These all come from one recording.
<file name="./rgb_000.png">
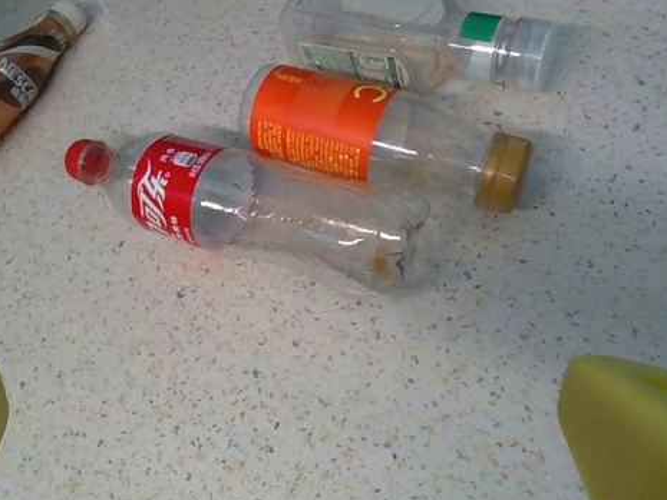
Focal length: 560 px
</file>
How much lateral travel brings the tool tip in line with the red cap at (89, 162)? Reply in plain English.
Should be 4.9in to the left.
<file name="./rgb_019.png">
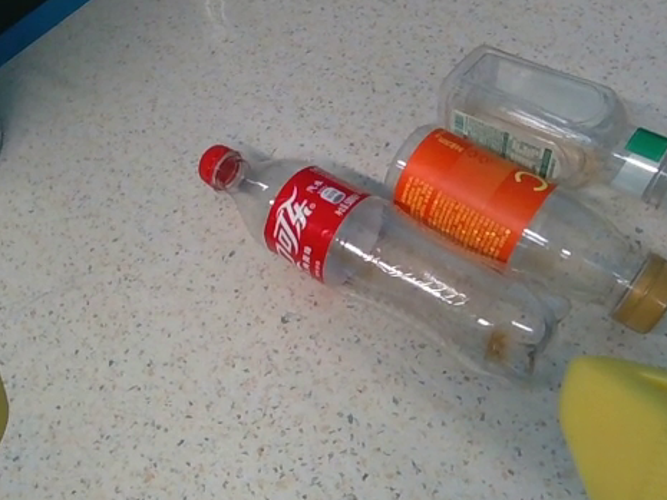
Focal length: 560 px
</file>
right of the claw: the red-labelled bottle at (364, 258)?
Yes.
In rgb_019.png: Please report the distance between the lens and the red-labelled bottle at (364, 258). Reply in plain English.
The depth is 11.9in.
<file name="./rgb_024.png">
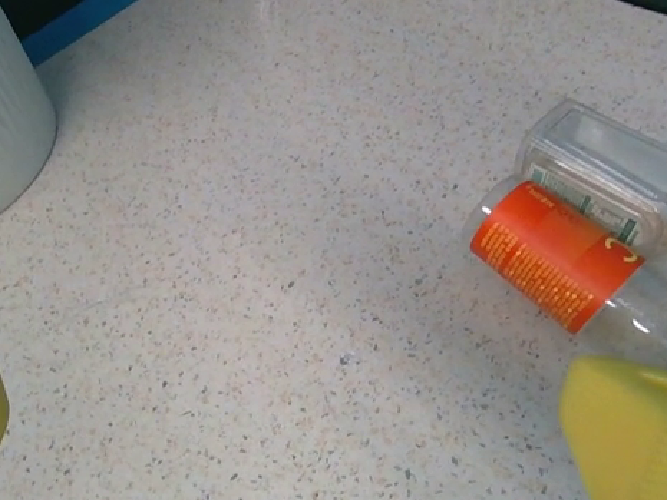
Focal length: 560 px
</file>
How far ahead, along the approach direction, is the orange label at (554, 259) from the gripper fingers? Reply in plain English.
About 7.4in, forward only.
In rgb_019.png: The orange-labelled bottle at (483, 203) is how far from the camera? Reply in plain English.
Looks like 12.1in.
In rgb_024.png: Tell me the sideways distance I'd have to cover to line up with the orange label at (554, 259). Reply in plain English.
I'd say 6.0in to the right.
